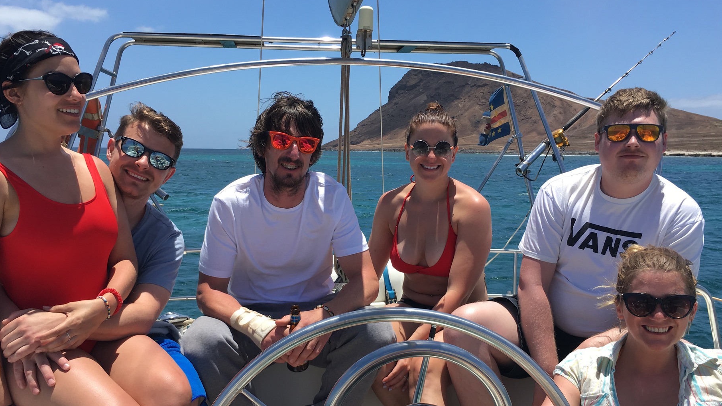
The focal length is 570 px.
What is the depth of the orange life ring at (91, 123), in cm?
237.9
